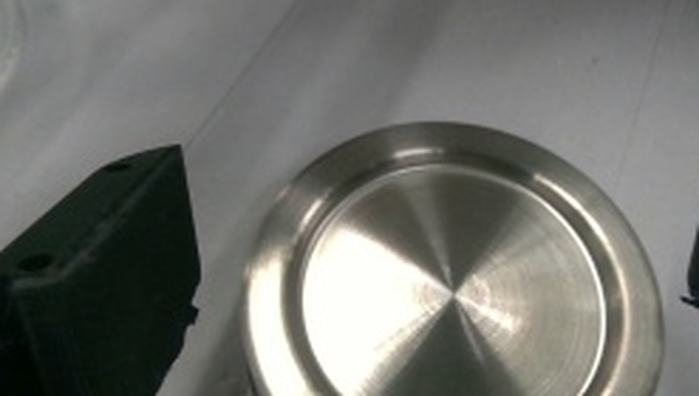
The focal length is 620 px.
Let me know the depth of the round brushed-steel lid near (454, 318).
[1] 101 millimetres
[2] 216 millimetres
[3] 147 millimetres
1
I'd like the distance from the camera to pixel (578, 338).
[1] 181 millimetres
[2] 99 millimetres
2
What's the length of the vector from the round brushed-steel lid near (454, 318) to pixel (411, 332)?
8 millimetres
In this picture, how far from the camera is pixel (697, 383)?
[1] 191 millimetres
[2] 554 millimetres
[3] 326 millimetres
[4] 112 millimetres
4
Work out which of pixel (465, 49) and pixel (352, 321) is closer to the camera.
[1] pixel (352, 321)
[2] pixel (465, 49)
1
